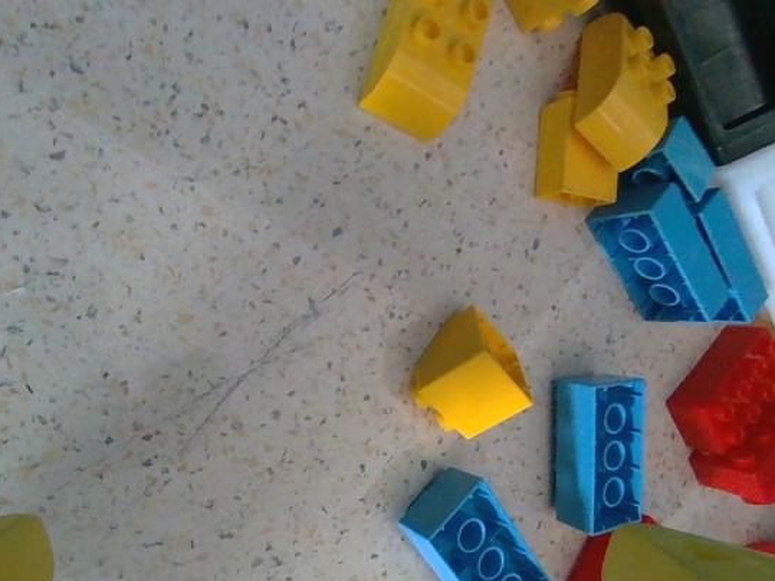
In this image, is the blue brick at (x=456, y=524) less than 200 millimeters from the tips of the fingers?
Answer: yes
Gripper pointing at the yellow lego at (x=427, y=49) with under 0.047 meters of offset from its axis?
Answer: no
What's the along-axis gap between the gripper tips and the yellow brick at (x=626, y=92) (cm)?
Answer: about 16.3 centimeters
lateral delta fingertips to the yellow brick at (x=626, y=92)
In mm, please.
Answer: 112 millimeters to the right
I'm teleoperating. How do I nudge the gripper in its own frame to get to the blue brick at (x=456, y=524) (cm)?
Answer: 4.8 centimeters to the right, 7.9 centimeters down, 8.6 centimeters forward
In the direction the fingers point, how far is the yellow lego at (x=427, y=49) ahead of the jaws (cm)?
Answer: about 14.4 centimeters
